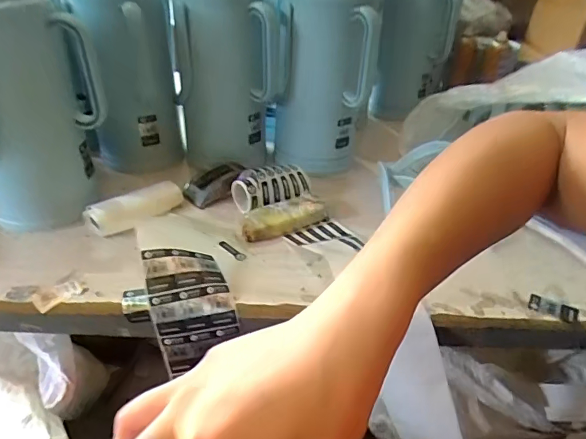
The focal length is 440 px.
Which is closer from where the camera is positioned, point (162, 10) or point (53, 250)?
point (53, 250)

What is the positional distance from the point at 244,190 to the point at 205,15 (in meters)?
0.301

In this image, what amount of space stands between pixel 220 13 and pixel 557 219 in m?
0.579

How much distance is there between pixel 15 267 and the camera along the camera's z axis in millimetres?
567

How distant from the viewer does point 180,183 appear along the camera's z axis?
81.5 cm

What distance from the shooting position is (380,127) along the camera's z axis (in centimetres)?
101.0

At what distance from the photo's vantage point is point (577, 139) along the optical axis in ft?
0.964

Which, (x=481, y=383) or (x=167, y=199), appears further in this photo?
(x=481, y=383)

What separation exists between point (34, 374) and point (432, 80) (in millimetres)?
1114

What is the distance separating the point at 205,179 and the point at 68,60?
0.828ft

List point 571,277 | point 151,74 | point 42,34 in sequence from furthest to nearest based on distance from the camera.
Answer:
point 151,74 > point 571,277 > point 42,34

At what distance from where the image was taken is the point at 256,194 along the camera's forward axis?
0.679 m

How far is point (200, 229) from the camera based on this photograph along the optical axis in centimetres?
64.7

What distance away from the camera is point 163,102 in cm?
74.4

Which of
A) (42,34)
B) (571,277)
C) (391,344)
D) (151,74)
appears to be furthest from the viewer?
(151,74)

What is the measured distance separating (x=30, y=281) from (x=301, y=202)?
38.4 centimetres

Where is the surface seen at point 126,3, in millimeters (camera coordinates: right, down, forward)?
(-237, -307, 624)

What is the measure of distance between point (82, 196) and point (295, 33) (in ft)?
1.427

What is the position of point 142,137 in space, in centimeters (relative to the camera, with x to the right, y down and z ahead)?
(-26.3, -14.3, 77.0)

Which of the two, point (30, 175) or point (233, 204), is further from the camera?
point (233, 204)

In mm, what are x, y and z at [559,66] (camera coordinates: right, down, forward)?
(416, -239, 703)

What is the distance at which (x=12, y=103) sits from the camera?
0.568 metres

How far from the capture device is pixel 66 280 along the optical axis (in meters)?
0.562
